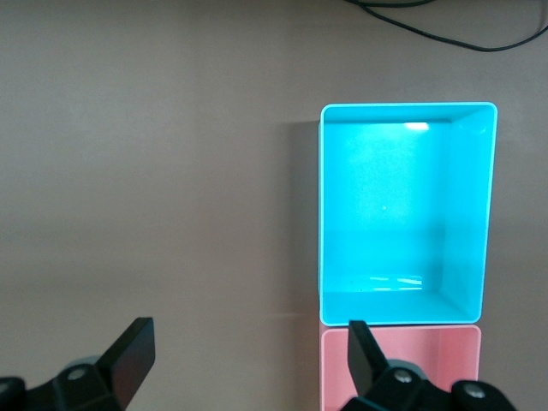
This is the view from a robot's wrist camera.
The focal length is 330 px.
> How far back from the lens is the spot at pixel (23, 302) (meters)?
0.588m
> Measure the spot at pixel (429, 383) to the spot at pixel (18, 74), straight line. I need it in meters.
0.694m
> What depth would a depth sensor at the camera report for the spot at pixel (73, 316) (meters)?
0.591m
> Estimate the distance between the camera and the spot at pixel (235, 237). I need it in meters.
0.571m
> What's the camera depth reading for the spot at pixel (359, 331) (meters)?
0.134m
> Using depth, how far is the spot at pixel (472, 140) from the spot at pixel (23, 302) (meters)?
0.798m
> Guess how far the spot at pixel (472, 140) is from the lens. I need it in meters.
0.489m
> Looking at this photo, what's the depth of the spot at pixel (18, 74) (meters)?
0.536m
